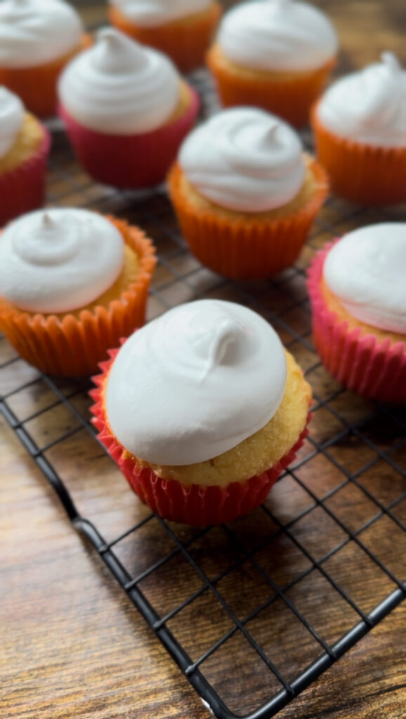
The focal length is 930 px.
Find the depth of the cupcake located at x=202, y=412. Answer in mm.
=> 264 mm from the camera.
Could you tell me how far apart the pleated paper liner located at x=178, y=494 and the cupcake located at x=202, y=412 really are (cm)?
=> About 3.0 cm, straight-line.
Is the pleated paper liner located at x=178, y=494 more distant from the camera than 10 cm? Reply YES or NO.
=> YES.
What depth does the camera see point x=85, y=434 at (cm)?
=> Looks like 33.8 cm.
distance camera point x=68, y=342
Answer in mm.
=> It's about 332 mm away.
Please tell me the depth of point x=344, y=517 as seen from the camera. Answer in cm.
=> Close to 31.2 cm.
